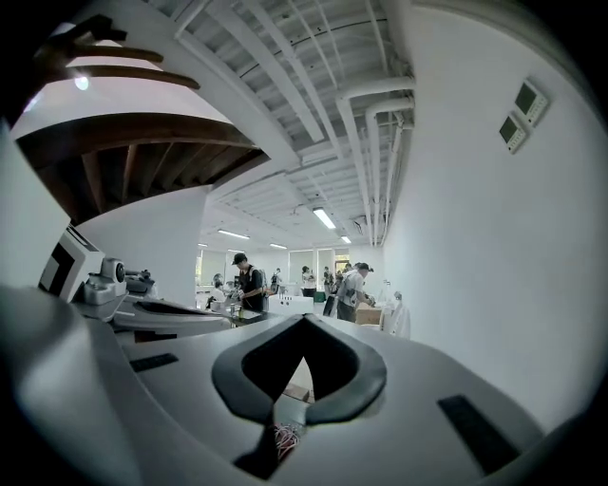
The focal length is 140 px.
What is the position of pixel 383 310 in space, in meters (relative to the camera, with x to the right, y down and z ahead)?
(1.433, 1.186, 2.272)

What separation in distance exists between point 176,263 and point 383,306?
366.9 centimetres

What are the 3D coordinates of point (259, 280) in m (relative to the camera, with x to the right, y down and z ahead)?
(-0.704, 0.567, 2.217)

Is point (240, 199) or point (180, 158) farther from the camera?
point (240, 199)

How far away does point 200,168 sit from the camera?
1.254 meters

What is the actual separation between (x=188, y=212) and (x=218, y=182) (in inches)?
24.37

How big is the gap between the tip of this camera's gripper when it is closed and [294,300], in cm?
434.1

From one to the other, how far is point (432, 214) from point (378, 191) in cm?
104.7

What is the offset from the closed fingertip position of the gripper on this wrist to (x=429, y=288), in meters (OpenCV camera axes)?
(1.031, 0.296, 0.816)

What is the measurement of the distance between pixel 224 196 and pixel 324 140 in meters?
1.722

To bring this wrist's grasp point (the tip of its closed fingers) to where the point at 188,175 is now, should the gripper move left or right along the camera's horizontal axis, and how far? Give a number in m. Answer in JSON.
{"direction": "left", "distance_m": 1.333}

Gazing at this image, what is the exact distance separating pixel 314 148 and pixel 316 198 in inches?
55.17

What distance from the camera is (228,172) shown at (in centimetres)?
178.9

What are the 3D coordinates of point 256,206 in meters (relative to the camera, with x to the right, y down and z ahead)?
(-1.021, -0.846, 2.999)

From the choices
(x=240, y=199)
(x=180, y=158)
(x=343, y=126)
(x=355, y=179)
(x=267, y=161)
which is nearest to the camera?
(x=180, y=158)

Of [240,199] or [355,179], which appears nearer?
[355,179]

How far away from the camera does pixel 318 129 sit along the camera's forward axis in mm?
993

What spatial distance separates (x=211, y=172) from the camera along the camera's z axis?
1.520m

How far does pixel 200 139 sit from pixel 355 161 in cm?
132.4

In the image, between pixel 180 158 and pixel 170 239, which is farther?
pixel 170 239

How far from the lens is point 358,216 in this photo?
11.261 ft

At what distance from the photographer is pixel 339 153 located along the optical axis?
120.6 centimetres

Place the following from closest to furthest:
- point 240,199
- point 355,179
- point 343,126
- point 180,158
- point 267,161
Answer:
point 180,158
point 343,126
point 267,161
point 355,179
point 240,199

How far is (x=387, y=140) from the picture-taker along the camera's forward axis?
1250 mm

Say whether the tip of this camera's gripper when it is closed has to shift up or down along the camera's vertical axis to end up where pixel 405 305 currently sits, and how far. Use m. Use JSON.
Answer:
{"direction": "down", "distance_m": 0.819}

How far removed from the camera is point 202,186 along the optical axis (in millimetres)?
1907

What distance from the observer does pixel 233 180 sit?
1.729 meters
